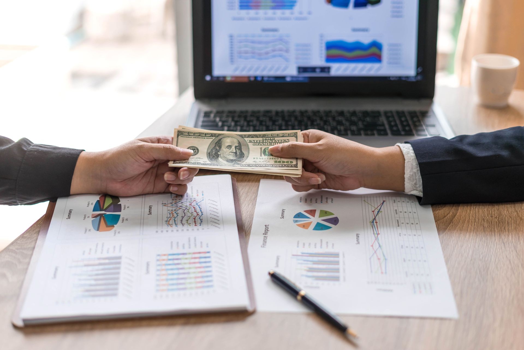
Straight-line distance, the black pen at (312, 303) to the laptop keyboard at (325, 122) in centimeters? approximately 37.4 centimetres
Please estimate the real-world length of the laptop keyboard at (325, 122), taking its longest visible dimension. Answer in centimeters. approximately 33.9 centimetres
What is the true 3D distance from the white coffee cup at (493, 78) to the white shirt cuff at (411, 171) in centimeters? approximately 31.5 centimetres
